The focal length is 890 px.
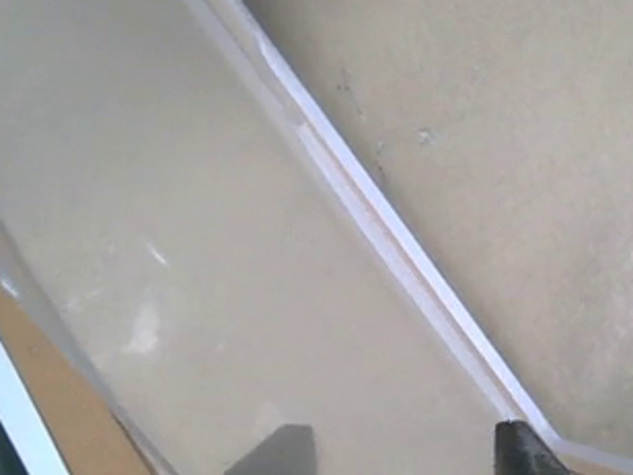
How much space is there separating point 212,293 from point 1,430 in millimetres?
110

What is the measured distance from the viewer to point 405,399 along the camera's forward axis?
415 millimetres

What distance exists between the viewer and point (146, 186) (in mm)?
405

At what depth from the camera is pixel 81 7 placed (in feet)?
1.312

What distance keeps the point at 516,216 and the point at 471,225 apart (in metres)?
0.022

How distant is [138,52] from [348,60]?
9.0 cm

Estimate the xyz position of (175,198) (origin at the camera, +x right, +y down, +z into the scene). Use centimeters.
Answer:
(-6.0, -1.7, 40.6)

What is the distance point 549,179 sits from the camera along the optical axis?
0.408 metres

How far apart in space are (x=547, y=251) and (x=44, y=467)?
24.9cm

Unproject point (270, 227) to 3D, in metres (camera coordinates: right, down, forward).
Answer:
(-0.019, -0.004, 0.408)

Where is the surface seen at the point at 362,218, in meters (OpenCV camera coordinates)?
(0.022, -0.008, 0.408)

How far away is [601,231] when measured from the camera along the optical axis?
410 mm

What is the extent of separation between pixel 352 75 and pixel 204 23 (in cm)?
6.7

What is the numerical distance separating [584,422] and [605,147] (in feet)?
0.441

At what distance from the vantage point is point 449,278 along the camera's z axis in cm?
41.1

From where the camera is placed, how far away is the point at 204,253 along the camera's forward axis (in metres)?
0.408

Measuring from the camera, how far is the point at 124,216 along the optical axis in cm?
40.6

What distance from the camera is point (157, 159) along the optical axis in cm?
40.5
